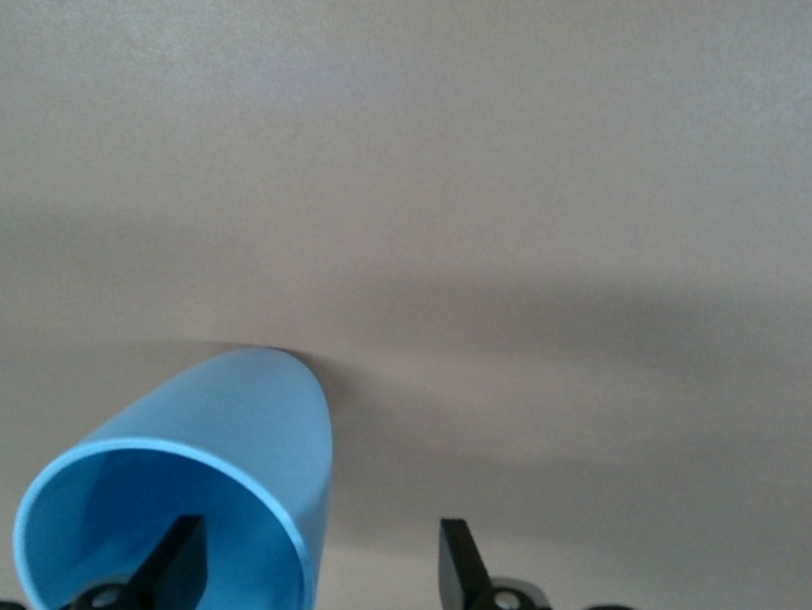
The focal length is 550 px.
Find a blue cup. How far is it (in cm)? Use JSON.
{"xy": [227, 446], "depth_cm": 13.3}
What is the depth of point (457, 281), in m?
0.21
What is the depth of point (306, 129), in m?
0.20
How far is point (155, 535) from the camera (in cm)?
18.4
